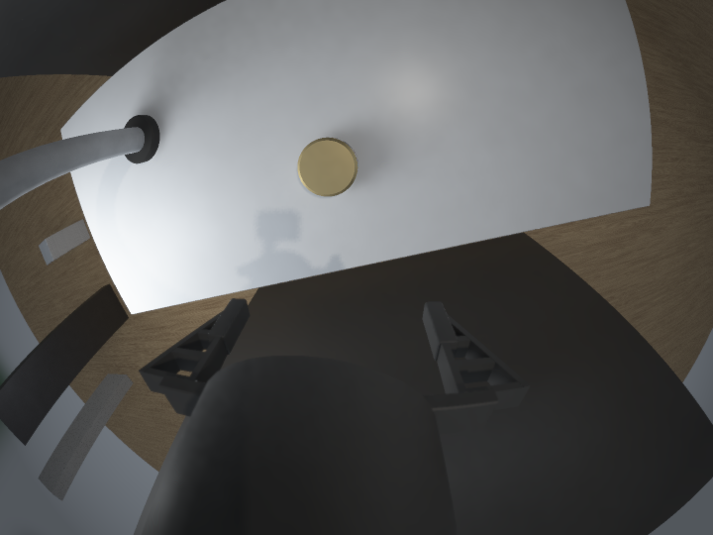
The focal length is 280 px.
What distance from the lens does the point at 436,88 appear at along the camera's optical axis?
0.343 meters

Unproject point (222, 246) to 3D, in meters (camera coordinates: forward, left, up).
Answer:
(0.466, 0.240, 0.038)

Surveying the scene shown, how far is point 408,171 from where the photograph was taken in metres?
0.403

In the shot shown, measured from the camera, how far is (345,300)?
1.039 metres

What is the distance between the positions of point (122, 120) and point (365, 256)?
1.775 ft

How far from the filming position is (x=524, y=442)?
1.311 ft

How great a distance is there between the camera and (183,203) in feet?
1.413

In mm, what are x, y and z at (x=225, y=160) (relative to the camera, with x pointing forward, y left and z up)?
(399, 211, 171)

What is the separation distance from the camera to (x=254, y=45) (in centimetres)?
31.5

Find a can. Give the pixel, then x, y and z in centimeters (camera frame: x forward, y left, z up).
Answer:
(328, 166), at (37.0, 3.9, 13.8)

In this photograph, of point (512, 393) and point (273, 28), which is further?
point (273, 28)

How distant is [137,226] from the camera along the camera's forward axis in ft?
1.478

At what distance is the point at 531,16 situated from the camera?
0.264 meters

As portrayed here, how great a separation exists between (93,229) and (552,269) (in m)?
1.380

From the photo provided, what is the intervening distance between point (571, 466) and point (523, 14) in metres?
0.775

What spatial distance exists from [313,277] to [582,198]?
1.094 metres

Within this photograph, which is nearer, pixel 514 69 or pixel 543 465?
pixel 514 69

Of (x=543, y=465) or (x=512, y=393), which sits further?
(x=543, y=465)
